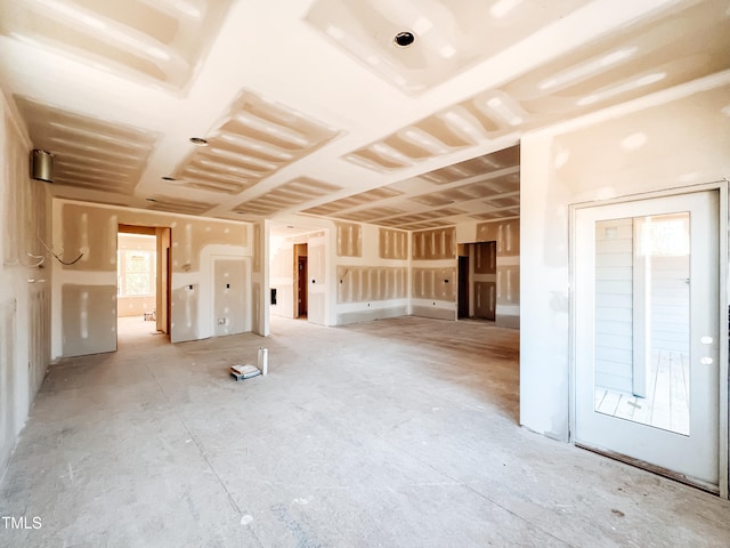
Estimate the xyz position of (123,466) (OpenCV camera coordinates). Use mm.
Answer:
(-1744, 1389, 2201)

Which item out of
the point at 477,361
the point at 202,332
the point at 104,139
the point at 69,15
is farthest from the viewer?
the point at 202,332

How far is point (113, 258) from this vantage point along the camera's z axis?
5.60 meters

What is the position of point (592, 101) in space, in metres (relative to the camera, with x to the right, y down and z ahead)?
(1.65, -1.25, 2.21)

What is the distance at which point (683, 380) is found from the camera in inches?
84.0

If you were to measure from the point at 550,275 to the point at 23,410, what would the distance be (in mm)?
4885

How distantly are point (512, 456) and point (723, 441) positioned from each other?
4.11 feet

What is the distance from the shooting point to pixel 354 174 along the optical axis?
402 cm

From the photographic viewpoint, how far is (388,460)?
2264 millimetres

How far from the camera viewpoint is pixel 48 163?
3107 millimetres

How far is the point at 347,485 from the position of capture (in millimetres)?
1988

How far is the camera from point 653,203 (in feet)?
7.14

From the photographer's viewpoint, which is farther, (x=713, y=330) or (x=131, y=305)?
(x=131, y=305)

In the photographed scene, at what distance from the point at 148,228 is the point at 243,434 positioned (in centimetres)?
710

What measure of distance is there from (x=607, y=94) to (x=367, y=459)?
312 centimetres

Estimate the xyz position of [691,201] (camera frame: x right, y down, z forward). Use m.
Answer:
(2.19, -0.49, 2.04)

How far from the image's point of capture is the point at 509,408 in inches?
124

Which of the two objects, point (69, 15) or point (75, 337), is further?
point (75, 337)

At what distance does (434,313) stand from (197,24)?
8.95m

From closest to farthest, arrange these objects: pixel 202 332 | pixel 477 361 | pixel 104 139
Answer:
1. pixel 104 139
2. pixel 477 361
3. pixel 202 332

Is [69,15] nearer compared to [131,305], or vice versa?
[69,15]

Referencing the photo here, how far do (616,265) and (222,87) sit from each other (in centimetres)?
334

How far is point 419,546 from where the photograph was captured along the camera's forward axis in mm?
1542
